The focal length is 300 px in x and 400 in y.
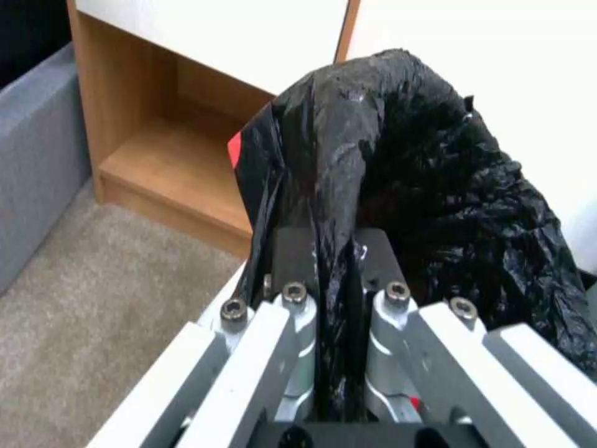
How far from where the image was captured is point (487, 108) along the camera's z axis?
0.70m

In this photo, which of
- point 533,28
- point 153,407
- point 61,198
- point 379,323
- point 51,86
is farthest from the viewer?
point 533,28

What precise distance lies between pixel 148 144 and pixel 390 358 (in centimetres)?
66.4

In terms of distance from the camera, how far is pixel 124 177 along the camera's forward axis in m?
0.56

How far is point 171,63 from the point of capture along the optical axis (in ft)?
2.40

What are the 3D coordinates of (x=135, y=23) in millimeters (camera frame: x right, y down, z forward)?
(-223, -204, 416)

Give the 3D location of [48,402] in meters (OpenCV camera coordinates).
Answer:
(-0.320, 0.173, 0.389)

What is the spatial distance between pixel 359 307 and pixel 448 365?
31 millimetres

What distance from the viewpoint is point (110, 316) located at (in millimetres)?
475

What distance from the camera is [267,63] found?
41.1 centimetres

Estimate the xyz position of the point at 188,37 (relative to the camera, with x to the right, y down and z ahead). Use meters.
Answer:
(-0.147, -0.188, 0.411)

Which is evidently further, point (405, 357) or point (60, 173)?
point (60, 173)

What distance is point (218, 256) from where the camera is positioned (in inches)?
23.77

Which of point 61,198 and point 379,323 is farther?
point 61,198

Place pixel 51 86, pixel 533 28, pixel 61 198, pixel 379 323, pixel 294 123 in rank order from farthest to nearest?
pixel 533 28 > pixel 61 198 > pixel 51 86 > pixel 294 123 > pixel 379 323

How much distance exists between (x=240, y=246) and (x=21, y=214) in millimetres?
337

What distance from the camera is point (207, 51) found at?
0.42 metres

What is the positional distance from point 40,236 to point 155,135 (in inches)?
10.05

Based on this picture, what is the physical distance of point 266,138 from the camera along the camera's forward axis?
0.505 feet

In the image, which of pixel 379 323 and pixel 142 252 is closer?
pixel 379 323

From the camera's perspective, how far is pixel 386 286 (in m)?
0.09

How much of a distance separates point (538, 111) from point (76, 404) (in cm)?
95.5

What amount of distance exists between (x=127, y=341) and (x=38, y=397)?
10.9 cm
